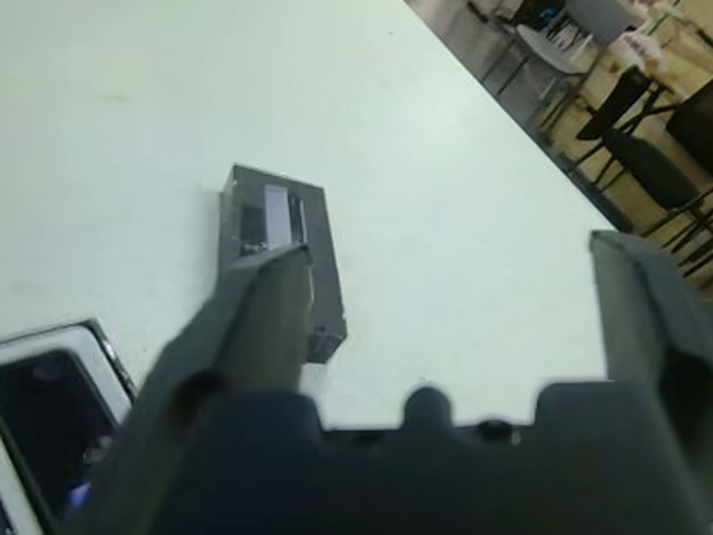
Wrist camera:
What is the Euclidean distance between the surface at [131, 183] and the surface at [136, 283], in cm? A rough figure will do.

7

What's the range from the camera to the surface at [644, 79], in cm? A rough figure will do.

212

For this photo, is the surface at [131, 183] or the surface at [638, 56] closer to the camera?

surface at [131, 183]

